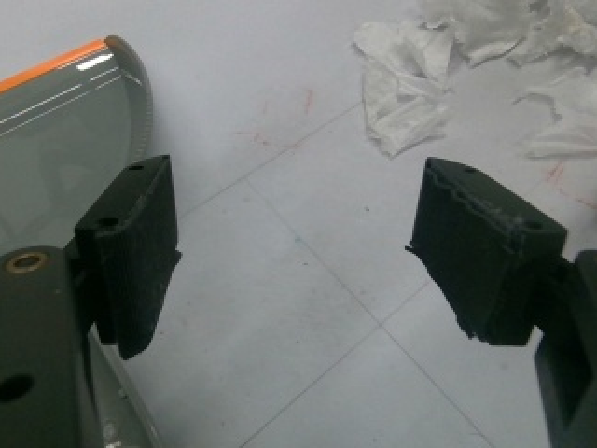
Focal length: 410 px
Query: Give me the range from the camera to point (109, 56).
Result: 228mm
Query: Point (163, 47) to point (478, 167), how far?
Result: 193mm
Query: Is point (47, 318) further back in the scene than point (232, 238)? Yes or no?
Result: no
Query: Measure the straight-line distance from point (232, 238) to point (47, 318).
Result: 121mm
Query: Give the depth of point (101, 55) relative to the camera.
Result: 228mm
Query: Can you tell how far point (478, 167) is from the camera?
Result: 205mm
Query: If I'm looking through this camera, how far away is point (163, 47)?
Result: 243mm
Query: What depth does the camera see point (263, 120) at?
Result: 216mm
